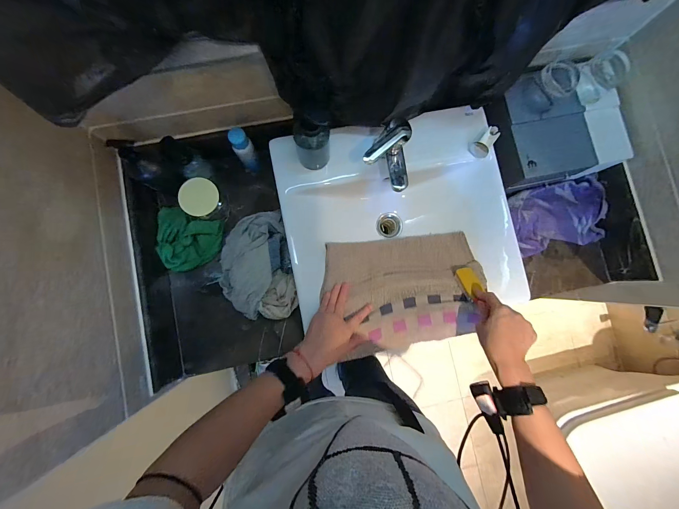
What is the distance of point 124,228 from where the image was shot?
23.81 inches

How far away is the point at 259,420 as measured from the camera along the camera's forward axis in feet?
1.254

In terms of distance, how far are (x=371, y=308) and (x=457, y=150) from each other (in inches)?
15.40

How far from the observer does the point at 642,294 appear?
68.7cm

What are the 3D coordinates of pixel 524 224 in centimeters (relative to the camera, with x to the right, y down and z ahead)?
(46.2, -7.3, 72.1)

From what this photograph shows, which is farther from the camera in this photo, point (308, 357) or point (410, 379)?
point (410, 379)

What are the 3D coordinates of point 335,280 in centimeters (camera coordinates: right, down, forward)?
(-0.7, 5.5, 60.9)

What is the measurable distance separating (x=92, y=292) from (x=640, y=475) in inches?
66.55

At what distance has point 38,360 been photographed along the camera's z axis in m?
0.372

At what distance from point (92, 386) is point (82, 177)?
358 mm

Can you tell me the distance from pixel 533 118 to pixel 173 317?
933 mm

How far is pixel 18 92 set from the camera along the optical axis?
280 mm

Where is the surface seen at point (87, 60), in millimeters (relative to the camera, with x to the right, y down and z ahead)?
(-259, -200, 300)

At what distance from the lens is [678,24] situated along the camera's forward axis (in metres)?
0.528

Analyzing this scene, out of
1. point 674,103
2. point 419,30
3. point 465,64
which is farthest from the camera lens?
point 674,103

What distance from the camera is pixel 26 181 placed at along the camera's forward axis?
0.413m

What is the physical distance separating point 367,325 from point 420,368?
3.381 ft

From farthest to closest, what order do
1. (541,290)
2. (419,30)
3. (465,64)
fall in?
(541,290) > (465,64) > (419,30)

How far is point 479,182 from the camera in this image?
0.626 metres

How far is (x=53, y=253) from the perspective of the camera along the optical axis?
435mm

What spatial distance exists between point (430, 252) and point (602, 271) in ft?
1.589

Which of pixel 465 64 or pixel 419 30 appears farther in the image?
pixel 465 64

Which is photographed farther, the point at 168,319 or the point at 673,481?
the point at 673,481
